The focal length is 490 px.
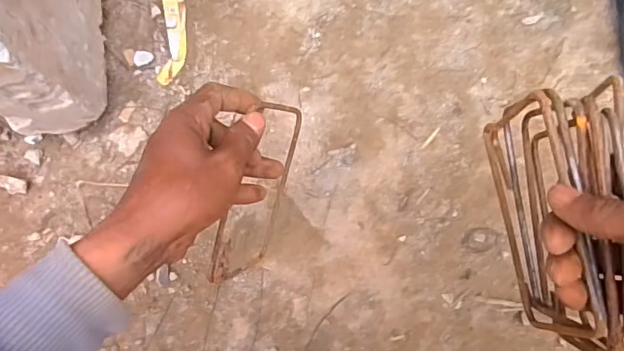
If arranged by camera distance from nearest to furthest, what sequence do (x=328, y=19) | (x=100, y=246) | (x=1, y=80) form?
(x=100, y=246) → (x=1, y=80) → (x=328, y=19)

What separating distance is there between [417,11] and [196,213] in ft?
1.30

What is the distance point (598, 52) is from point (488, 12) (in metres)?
0.12

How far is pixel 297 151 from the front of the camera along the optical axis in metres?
0.54

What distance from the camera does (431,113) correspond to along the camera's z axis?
55.1 cm

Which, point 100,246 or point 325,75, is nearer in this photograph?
point 100,246

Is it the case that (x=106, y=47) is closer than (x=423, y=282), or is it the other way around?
(x=423, y=282)

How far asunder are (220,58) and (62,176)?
0.23 m

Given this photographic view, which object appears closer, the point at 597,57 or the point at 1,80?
the point at 1,80

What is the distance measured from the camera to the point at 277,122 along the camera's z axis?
0.55 m

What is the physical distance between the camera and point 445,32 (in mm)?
566

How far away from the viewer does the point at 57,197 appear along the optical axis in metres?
0.57

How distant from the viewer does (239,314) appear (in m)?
0.52

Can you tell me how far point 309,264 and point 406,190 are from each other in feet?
0.44

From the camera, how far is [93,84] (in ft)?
1.74

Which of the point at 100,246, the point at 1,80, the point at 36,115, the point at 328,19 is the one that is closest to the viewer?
the point at 100,246

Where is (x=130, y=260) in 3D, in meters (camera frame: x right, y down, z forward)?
(-0.101, 0.048, 0.267)

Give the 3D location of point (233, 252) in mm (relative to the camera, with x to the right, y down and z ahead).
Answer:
(-86, 84, 525)

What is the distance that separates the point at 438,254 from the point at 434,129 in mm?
137

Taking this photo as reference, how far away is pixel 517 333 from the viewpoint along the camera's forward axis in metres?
0.50

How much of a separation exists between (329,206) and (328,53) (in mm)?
176

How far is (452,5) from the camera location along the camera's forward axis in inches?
22.50

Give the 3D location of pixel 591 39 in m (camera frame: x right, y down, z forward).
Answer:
(0.299, -0.144, 0.545)
